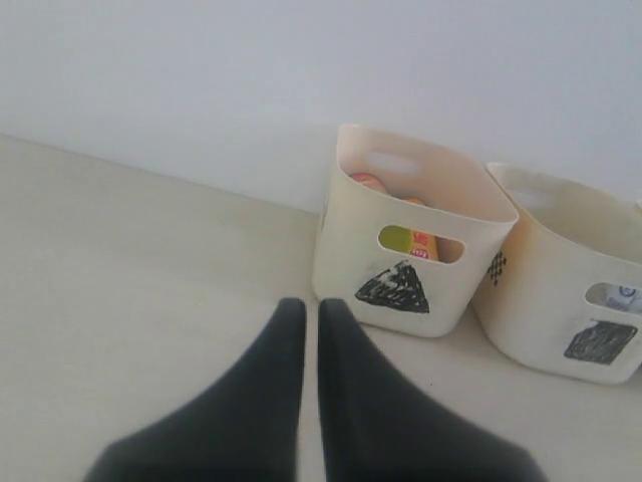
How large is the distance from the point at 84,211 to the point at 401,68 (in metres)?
0.402

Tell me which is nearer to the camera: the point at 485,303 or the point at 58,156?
the point at 485,303

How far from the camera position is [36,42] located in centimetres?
59.9

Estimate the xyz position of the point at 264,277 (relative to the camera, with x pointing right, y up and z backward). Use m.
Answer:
(-0.057, -0.063, -0.521)

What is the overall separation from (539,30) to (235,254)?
0.428m

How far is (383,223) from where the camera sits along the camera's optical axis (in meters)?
0.423

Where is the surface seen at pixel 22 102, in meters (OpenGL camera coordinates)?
(-0.375, 0.146, -0.632)

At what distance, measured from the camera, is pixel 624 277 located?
1.396ft

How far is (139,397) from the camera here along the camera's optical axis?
348 mm

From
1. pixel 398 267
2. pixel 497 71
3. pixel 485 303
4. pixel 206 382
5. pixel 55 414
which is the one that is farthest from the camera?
pixel 497 71

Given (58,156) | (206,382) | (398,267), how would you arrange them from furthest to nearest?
(58,156)
(398,267)
(206,382)

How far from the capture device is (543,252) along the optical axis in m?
0.444

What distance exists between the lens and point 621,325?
1.485 feet

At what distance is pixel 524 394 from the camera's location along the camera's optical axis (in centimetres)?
44.9

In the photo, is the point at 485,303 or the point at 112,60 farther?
the point at 112,60

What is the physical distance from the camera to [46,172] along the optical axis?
62.5cm

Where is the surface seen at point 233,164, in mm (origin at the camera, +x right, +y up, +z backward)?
(-114, 72, -659)

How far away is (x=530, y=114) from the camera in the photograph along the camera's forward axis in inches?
24.35

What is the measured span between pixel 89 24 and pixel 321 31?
0.273 m

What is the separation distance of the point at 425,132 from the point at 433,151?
0.087ft

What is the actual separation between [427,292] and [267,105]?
0.315 meters

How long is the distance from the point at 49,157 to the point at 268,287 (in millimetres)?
376

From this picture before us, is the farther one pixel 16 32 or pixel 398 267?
pixel 16 32
